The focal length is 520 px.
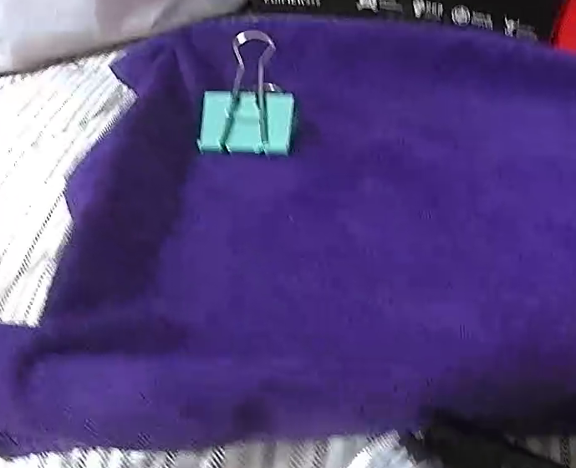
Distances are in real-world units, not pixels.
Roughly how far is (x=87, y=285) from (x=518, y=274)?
15.4 centimetres

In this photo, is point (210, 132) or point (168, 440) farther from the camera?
point (210, 132)

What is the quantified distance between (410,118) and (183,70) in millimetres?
116

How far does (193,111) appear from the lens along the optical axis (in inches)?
9.55

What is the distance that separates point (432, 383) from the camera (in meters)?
0.120

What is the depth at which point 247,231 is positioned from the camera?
200 millimetres

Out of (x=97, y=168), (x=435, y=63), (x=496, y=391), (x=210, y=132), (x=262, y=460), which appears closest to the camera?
(x=496, y=391)

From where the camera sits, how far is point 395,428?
130 mm

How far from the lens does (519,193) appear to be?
21.3cm

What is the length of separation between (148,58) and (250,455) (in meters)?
0.199

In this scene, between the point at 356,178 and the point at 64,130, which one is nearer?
the point at 356,178

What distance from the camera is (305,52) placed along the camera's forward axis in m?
0.263

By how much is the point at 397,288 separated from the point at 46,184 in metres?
0.184

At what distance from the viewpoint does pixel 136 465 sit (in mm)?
145

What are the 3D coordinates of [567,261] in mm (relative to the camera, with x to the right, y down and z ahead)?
(111, 7, 185)

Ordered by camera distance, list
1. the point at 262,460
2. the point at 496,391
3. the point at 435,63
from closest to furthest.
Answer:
1. the point at 496,391
2. the point at 262,460
3. the point at 435,63

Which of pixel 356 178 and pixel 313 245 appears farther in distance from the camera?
pixel 356 178

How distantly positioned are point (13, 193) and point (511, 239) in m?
0.241

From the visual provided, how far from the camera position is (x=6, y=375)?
0.123 metres

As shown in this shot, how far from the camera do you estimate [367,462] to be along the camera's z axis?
114 millimetres

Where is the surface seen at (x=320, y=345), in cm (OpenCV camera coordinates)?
(1.0, 3.6, 16.4)

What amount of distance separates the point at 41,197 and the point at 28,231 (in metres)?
0.022

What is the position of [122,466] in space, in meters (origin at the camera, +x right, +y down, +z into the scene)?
(-0.056, 0.068, 0.145)
